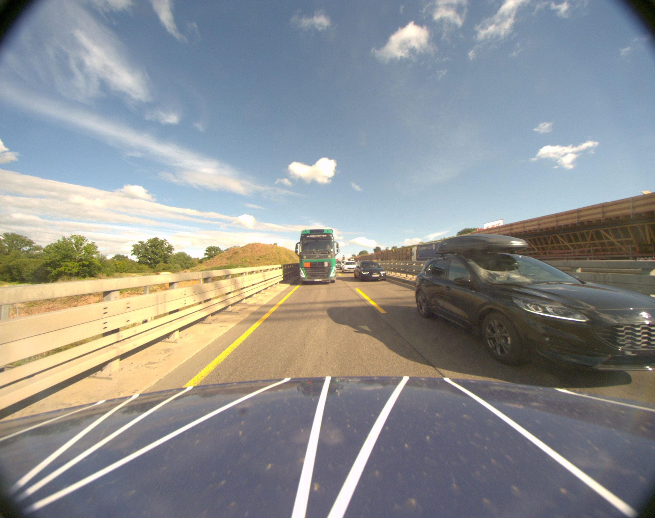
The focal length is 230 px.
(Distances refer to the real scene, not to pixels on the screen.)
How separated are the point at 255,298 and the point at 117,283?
178 feet

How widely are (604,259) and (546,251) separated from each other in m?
4.76

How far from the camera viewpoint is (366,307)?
8185 mm

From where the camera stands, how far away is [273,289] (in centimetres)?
1339

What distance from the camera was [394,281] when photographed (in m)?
16.6

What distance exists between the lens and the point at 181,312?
14.7 feet

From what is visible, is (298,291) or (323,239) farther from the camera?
(323,239)

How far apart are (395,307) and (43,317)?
771 cm

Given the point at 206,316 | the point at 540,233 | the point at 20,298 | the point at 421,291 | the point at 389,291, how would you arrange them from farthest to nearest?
the point at 20,298 > the point at 540,233 > the point at 389,291 > the point at 421,291 > the point at 206,316

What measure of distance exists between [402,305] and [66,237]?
113 meters

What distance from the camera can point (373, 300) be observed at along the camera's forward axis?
948 cm

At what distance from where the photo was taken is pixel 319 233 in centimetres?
1515

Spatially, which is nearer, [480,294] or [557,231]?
[480,294]

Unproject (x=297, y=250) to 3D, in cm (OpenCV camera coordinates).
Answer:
(-211, -78, 1542)

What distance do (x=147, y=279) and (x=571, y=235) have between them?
75765 mm

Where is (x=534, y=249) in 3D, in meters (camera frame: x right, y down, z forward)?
(26.64, -1.53, 29.79)

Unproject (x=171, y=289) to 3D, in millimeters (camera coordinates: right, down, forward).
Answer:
(-2961, 527, 4334)

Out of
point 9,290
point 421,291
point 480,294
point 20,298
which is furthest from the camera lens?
point 9,290

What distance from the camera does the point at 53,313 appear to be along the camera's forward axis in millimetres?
2442

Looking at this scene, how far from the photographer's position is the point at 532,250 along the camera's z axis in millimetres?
27316

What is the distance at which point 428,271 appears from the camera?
6119mm

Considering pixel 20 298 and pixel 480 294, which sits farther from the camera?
pixel 20 298

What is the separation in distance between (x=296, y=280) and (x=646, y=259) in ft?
82.6
